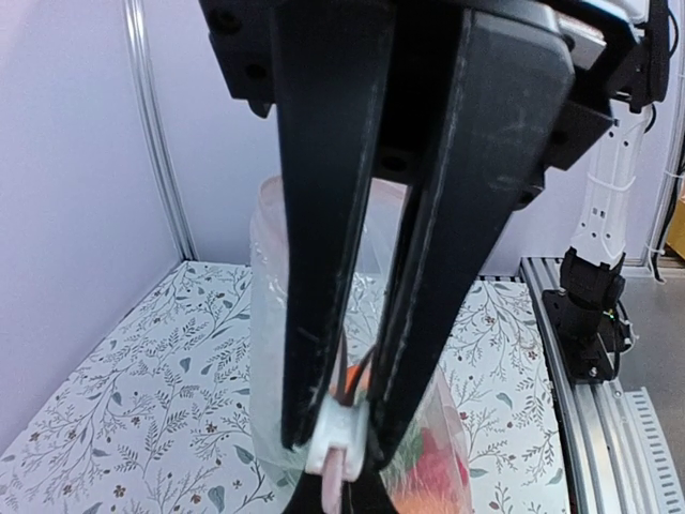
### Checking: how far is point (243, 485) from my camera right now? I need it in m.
0.324m

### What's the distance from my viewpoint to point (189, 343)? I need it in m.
0.530m

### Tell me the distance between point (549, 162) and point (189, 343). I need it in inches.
21.8in

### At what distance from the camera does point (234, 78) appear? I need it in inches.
3.3in

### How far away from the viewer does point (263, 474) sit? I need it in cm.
33.5cm

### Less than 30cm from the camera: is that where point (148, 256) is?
no

